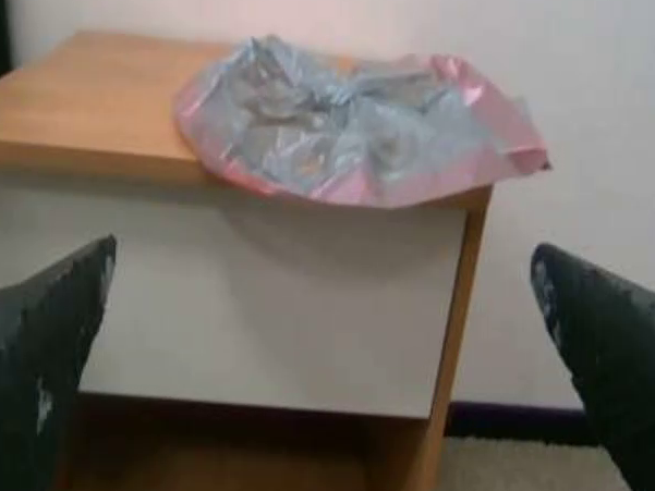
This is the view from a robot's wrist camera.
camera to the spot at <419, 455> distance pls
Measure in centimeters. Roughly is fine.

47 centimeters

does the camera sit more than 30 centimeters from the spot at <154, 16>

yep

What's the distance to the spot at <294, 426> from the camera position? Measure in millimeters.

726 millimeters

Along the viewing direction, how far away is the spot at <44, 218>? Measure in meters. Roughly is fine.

0.35 meters

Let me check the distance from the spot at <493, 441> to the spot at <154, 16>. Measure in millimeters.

690 millimeters

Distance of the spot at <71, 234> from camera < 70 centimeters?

yep

